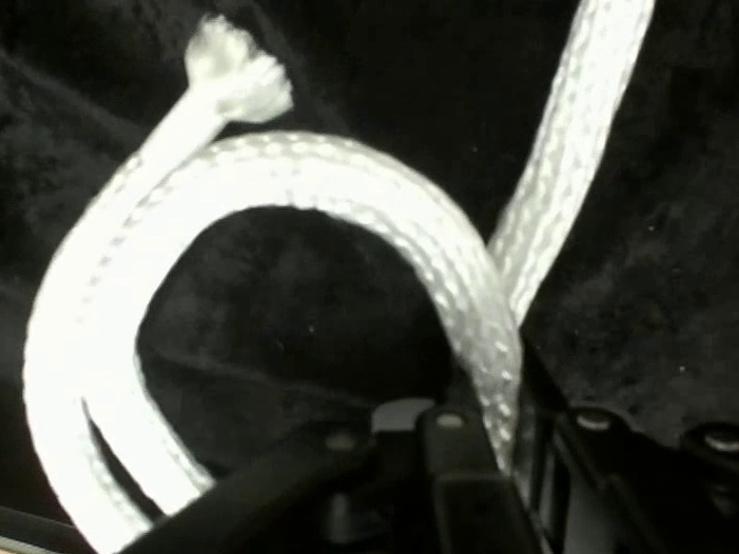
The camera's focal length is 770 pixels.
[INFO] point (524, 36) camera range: 19 cm
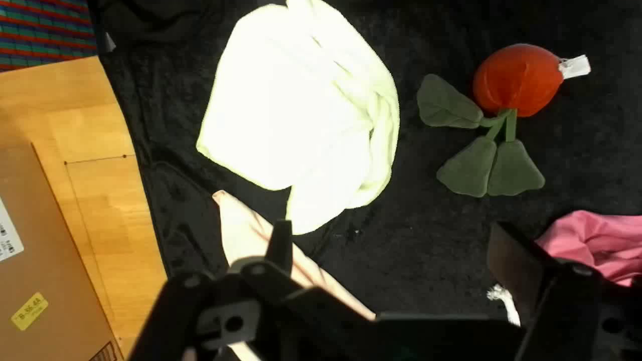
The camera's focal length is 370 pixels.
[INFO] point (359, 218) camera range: 51 cm
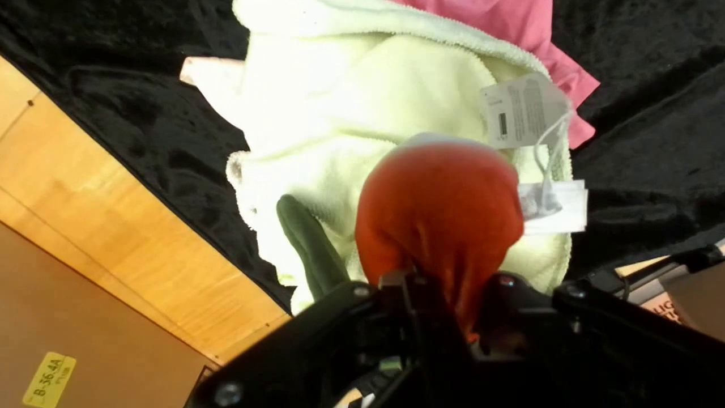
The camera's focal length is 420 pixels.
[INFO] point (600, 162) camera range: 34 cm
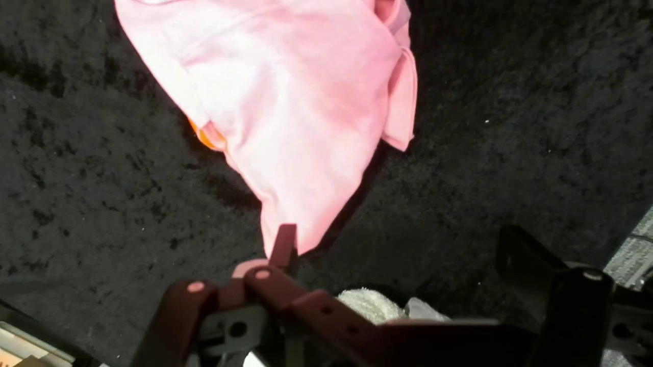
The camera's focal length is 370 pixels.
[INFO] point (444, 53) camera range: 23 cm
